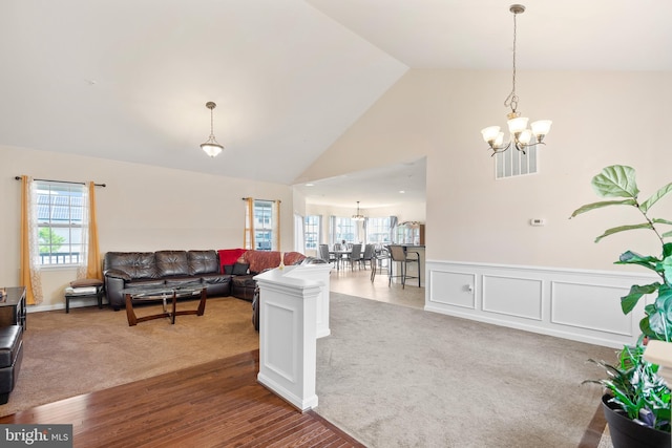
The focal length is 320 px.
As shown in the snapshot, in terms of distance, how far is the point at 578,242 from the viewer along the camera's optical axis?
12.3 feet

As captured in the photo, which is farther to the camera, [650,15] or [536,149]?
[536,149]

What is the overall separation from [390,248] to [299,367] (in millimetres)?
5375

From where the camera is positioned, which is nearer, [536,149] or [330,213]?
[536,149]

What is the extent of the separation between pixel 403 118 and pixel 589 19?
9.75 ft

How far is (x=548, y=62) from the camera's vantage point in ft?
11.9

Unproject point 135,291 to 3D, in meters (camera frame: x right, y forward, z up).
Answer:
(-2.80, 4.43, -0.94)

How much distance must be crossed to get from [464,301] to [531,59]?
326 cm

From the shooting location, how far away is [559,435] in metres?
2.00

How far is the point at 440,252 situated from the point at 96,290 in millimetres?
5594

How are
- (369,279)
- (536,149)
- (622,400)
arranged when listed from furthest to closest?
(369,279), (536,149), (622,400)

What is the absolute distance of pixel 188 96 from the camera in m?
4.77

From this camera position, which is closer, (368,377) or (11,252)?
(368,377)

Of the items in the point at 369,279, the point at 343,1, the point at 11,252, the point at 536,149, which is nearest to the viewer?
the point at 343,1

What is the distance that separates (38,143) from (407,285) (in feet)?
24.2

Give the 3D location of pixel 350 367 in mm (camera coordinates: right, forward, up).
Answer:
(133, 2980, -1352)

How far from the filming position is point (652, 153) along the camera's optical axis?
3365mm

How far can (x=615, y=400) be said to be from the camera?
1.49m

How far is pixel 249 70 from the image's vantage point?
462cm

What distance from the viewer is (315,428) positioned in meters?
2.05

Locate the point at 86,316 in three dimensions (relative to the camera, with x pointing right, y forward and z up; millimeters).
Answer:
(-3759, 4781, -1393)

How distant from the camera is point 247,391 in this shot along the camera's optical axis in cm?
250

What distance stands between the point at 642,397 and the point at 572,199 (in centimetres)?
299
